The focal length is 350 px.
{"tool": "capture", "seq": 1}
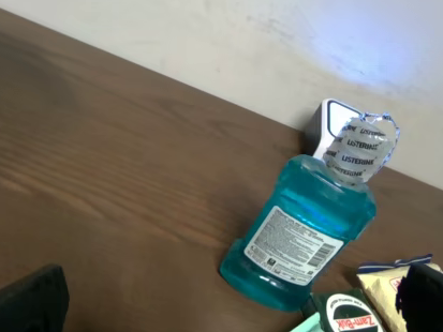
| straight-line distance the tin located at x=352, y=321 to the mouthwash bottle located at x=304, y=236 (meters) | 0.099 |
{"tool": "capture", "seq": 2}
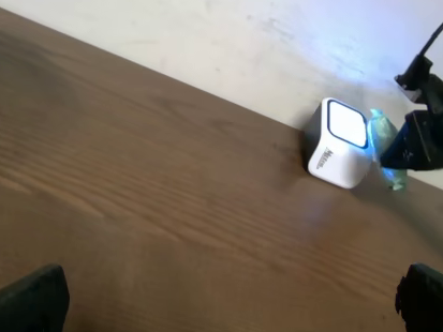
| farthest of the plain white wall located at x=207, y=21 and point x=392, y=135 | plain white wall located at x=207, y=21 |
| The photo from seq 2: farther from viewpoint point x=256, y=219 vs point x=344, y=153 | point x=344, y=153 |
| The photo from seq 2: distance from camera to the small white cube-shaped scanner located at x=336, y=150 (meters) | 0.495 |
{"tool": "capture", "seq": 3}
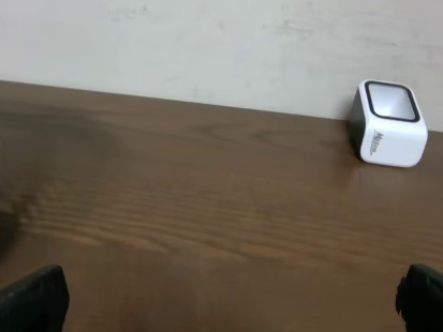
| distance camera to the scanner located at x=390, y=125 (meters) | 0.467 |
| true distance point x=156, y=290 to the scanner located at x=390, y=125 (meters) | 0.370 |
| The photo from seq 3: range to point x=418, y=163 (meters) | 0.513 |
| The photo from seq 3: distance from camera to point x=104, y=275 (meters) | 0.295 |
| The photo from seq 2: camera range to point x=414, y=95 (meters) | 0.423 |
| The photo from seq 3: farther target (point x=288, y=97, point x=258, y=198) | point x=288, y=97 |
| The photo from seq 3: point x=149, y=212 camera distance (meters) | 0.366 |
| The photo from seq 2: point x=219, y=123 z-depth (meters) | 0.537 |
